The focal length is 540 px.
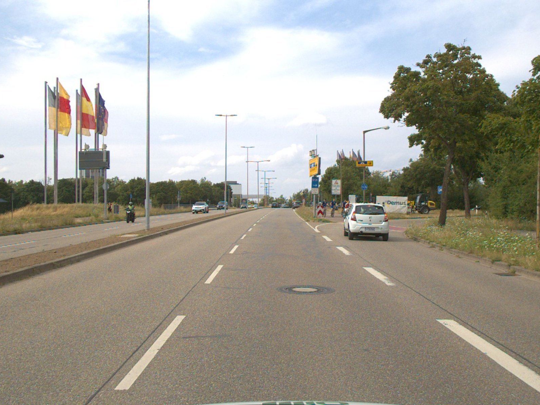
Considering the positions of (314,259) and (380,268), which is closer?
(380,268)

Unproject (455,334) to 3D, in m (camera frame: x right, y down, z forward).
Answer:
(2.17, 1.48, 6.37)

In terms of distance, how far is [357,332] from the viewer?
6415 millimetres

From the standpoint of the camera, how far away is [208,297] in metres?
8.89

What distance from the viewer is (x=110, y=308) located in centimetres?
782

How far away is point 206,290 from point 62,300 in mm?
2346

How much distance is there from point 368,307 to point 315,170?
1451 inches

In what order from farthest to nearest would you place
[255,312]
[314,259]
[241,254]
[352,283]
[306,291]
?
[241,254] → [314,259] → [352,283] → [306,291] → [255,312]

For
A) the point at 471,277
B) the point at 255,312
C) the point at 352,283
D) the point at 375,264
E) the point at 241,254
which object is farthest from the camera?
the point at 241,254

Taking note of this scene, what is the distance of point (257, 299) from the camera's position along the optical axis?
880 cm

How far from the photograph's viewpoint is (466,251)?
16.7m

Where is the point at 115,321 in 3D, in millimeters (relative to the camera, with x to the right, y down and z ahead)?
(-1961, 1444, 6963)

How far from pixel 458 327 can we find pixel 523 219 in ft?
90.8

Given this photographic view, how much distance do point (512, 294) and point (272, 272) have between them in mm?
4993

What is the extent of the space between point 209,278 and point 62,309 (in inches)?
146

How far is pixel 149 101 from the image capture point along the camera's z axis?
973 inches

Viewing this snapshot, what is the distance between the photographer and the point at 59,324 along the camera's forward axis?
6.87 metres

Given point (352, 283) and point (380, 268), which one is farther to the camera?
point (380, 268)

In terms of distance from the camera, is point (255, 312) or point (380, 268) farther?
point (380, 268)

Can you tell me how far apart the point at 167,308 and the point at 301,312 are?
1.91 meters

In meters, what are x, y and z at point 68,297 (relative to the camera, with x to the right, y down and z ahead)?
(-3.21, 1.44, 8.74)

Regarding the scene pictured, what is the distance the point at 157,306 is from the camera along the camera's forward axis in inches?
318

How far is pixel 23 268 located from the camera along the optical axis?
1113 centimetres
